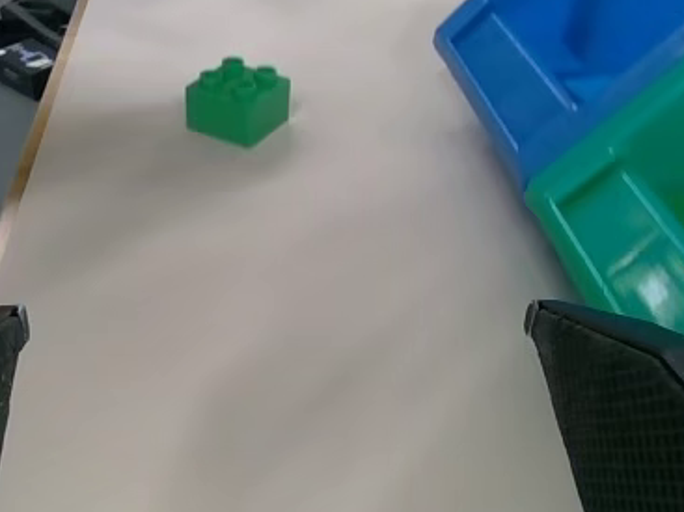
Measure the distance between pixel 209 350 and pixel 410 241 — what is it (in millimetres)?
82

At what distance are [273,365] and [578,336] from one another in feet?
0.399

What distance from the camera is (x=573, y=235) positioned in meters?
0.211

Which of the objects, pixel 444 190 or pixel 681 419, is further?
pixel 444 190

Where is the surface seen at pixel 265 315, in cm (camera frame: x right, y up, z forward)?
(-2.3, -1.8, 21.9)

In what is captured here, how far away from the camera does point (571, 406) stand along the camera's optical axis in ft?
0.313

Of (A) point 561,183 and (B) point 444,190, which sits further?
(B) point 444,190

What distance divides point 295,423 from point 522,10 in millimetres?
209

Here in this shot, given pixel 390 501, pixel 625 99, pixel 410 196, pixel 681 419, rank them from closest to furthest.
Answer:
pixel 681 419, pixel 390 501, pixel 625 99, pixel 410 196

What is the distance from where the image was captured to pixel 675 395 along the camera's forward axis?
7.4 cm

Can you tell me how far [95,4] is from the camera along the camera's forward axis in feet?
1.356

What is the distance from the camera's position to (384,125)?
31.8 cm

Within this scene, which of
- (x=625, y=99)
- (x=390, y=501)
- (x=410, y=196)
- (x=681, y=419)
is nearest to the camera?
(x=681, y=419)

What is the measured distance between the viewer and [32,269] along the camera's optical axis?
0.742 feet

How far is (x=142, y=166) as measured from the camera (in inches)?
11.09

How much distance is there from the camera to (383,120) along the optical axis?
321mm

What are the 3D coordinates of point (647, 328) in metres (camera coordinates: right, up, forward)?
(0.034, -0.008, 0.088)

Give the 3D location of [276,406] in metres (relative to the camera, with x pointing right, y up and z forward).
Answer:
(-0.017, -0.040, 0.192)

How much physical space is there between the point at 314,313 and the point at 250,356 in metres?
0.026

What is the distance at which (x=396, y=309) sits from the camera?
0.225 meters

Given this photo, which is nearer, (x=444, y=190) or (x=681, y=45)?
(x=681, y=45)

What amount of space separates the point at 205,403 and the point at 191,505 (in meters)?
0.031

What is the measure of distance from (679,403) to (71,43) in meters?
0.363
